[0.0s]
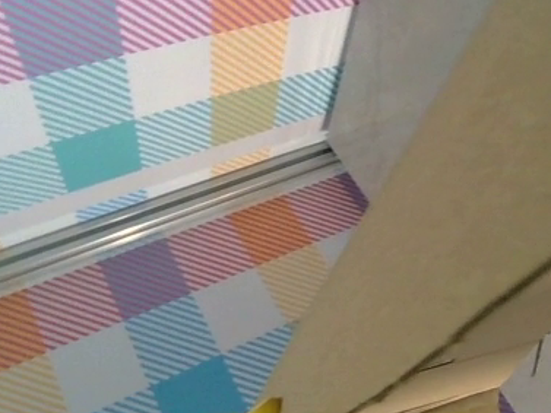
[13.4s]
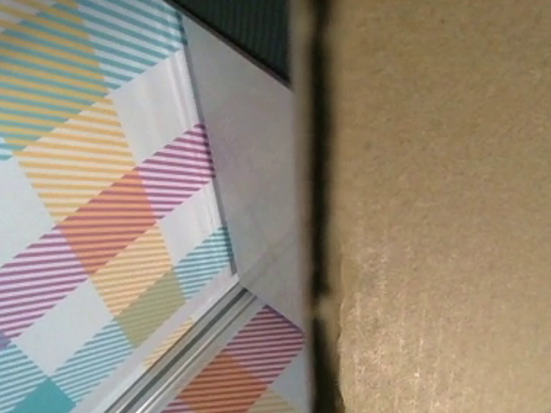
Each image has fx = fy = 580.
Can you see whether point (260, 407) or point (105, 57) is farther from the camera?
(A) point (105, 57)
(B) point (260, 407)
(B)
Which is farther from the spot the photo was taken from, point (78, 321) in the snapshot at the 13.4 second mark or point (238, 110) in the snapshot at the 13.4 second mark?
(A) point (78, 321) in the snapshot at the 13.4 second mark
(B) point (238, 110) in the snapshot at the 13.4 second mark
(A)
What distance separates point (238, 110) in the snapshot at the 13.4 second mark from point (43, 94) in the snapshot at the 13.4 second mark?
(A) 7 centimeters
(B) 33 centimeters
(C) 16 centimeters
(C)
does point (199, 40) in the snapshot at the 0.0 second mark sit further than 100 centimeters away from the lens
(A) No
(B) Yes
(A)
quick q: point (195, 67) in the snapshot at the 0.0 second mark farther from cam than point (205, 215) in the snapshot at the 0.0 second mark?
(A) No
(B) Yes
(A)
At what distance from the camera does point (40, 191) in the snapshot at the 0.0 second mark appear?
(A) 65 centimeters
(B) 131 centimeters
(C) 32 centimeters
(A)
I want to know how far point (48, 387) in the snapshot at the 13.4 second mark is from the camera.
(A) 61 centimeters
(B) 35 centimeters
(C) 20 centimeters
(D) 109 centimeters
(A)
